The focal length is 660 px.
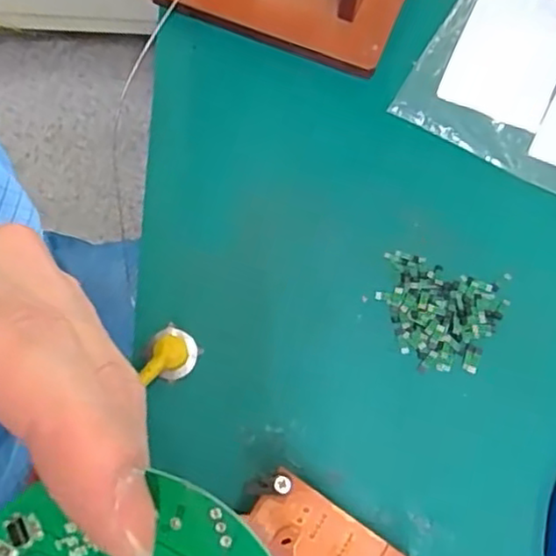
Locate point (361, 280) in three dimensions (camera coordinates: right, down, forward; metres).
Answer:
(0.043, 0.001, 0.337)

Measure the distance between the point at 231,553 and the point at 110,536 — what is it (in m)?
0.023

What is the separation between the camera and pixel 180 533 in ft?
0.380

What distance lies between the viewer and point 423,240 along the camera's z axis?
343 mm

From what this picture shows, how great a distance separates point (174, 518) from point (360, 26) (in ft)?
1.078

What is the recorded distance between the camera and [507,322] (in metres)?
0.332

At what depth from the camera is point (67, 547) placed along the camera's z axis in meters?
0.120

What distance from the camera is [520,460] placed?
308 millimetres

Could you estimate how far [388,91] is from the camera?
0.371 meters

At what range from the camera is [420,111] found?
0.367m

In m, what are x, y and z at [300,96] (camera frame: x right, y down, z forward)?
(0.012, -0.103, 0.371)

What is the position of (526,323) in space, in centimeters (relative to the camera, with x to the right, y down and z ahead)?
(12.4, 2.3, 33.2)

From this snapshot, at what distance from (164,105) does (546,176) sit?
0.700ft

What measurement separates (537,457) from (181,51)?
286 millimetres

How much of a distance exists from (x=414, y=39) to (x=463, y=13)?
0.031 meters

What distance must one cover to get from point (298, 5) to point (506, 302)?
0.700 ft

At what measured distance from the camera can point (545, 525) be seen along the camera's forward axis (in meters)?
0.299

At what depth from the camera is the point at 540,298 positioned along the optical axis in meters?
0.336
